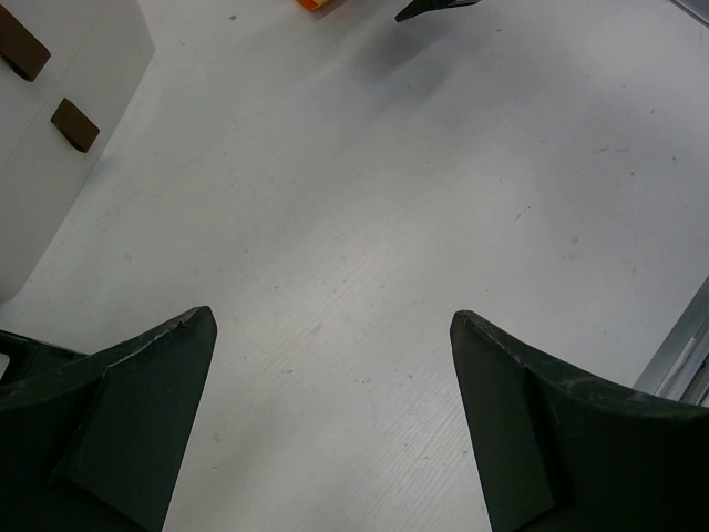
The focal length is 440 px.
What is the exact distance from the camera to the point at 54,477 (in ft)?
0.233

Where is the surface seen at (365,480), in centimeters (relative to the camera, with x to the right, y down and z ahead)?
(1.3, 14.6, 30.0)

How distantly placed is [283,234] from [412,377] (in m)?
0.150

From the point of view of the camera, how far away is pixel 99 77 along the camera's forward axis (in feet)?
1.047

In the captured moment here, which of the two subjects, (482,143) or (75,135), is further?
(482,143)

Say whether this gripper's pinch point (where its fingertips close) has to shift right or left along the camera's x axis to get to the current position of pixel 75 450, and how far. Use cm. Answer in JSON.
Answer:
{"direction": "left", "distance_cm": 4.3}

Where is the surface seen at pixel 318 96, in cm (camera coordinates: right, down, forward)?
(-2.5, -15.8, 39.6)

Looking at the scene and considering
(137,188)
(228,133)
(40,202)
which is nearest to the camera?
(40,202)

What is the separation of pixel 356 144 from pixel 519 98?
17.2 cm

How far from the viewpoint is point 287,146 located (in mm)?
376

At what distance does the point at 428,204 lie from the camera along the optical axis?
37.3 centimetres

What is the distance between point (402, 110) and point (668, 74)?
29.3 centimetres

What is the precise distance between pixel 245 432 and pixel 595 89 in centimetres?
45.5

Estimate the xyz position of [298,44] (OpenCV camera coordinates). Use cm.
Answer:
(-4.6, -21.5, 41.2)

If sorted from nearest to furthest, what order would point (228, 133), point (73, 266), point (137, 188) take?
point (73, 266), point (137, 188), point (228, 133)

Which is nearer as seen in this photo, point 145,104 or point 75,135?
point 75,135

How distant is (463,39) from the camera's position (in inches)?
17.14

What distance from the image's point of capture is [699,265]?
1.248 ft

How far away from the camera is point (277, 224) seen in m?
0.353

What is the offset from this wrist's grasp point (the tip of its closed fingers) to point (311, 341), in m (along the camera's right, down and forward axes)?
(-0.020, 0.037, 0.177)

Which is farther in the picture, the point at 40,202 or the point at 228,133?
the point at 228,133

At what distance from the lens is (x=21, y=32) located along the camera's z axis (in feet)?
0.757

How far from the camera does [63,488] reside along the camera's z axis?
0.073m

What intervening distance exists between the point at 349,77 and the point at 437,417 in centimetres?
30.9

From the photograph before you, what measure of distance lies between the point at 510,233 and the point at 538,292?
5.5 cm

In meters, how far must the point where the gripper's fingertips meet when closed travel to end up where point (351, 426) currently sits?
0.187

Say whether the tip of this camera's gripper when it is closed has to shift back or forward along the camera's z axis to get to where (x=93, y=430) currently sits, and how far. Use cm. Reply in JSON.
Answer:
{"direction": "back", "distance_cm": 6.8}
